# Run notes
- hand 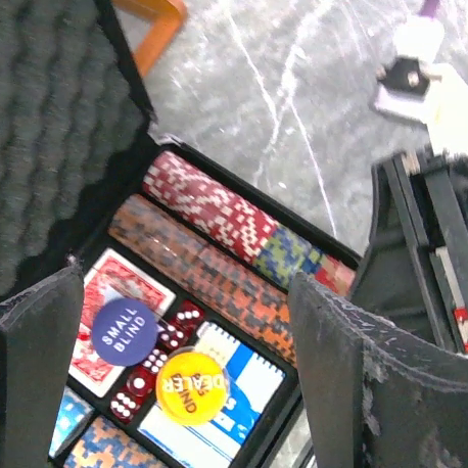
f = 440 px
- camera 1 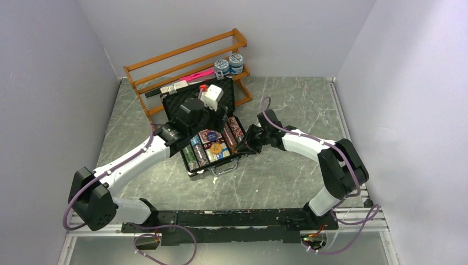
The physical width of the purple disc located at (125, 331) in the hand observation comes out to 4.8 cm.
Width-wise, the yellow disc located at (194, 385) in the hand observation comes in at 4.8 cm.
